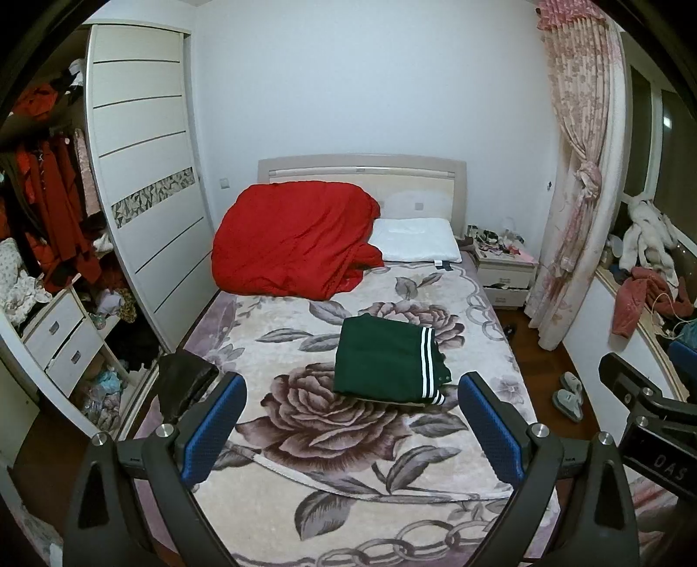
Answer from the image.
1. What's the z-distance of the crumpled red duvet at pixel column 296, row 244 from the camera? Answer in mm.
1285mm.
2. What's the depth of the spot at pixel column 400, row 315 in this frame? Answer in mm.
1089mm.
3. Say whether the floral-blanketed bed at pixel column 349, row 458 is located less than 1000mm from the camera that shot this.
Yes.
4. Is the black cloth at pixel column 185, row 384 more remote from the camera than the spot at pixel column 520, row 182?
No.
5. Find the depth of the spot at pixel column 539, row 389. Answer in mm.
1303mm.
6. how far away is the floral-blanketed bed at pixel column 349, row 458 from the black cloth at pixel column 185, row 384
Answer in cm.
61.5cm.
